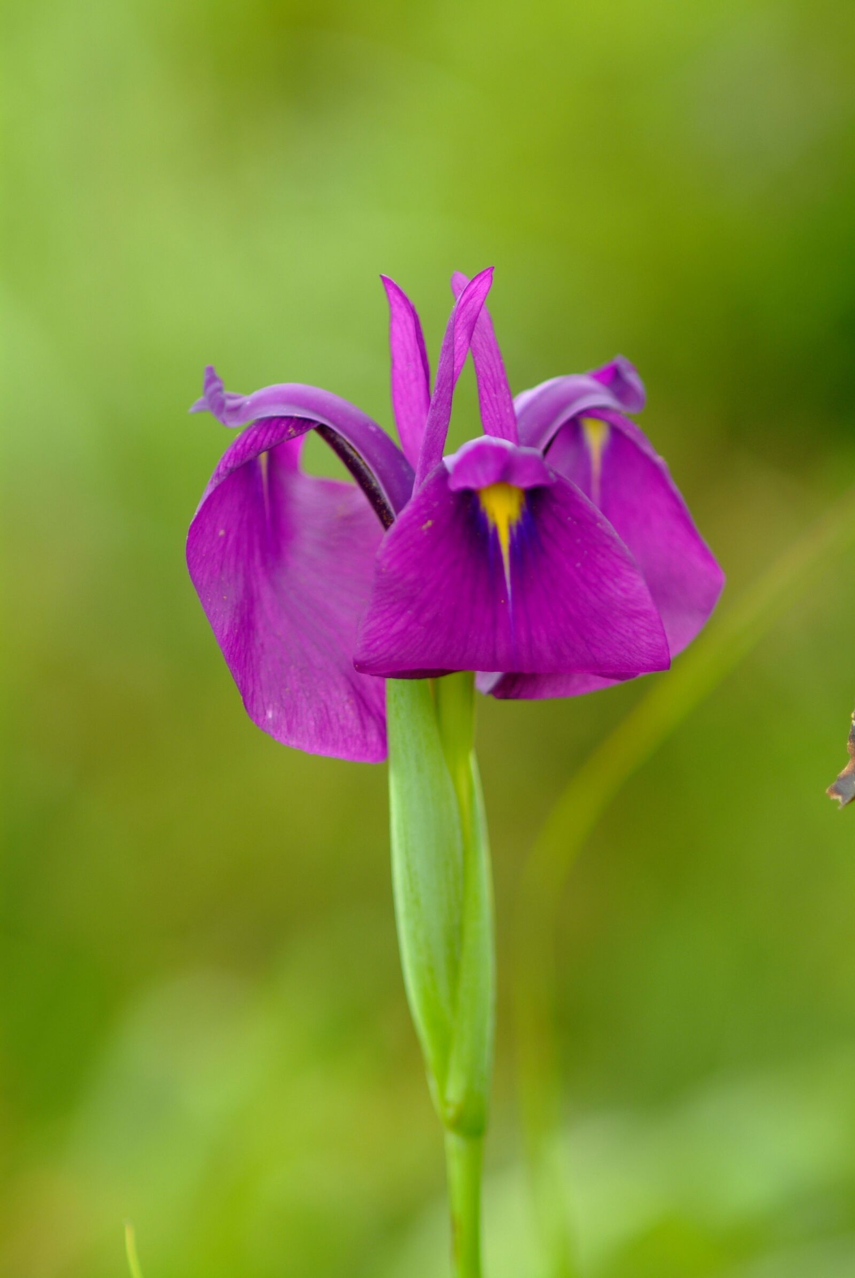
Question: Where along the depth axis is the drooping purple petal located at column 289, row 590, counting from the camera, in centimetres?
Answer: 24.9

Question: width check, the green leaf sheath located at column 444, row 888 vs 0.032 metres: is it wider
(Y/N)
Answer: N

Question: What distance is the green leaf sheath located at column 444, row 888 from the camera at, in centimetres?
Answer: 23.7

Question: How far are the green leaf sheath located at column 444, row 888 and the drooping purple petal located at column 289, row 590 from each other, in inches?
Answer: 2.1

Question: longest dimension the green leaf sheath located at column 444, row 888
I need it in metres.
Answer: 0.069

